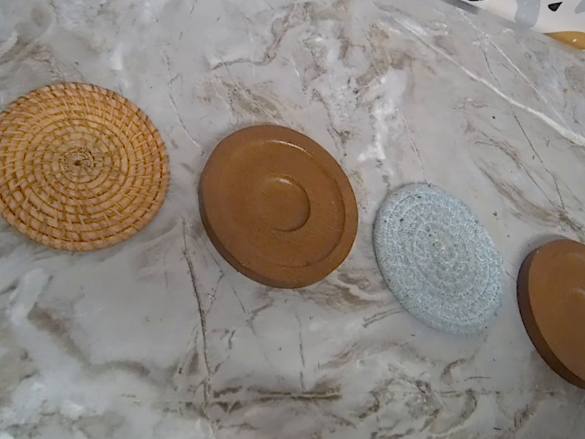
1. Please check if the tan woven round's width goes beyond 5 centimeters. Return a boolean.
true
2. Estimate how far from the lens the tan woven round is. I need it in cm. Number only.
29.5
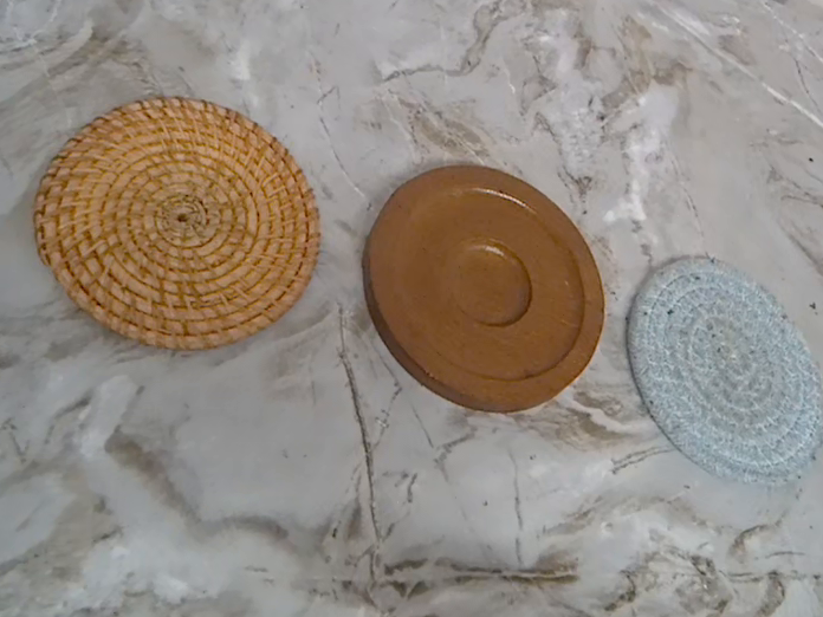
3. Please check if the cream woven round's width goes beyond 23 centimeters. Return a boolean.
false
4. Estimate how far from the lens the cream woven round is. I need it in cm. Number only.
31.6
